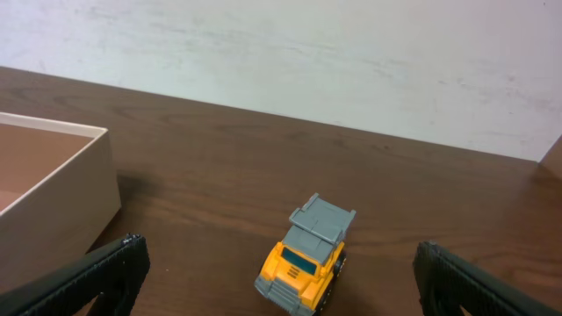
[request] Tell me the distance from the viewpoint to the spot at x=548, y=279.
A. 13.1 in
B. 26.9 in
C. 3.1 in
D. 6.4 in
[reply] A. 13.1 in
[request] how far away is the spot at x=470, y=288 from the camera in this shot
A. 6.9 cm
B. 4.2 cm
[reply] A. 6.9 cm
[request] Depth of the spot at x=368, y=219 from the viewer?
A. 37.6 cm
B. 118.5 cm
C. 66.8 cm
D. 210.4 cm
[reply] A. 37.6 cm
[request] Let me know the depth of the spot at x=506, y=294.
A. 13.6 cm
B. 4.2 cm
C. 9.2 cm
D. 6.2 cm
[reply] D. 6.2 cm
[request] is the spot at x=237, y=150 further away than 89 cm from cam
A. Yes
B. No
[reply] B. No
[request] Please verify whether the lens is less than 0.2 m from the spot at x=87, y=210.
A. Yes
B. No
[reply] B. No
